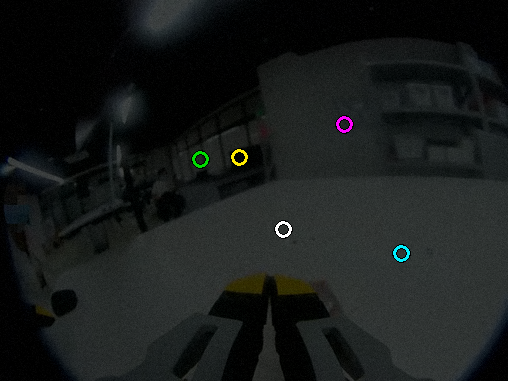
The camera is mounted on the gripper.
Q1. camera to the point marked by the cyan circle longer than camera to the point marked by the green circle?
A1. No.

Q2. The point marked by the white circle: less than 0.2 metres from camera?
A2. No.

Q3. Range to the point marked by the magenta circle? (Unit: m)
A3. 2.34 metres.

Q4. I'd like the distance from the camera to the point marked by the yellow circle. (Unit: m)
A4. 3.82 metres.

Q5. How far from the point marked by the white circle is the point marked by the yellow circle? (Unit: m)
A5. 3.66 metres.

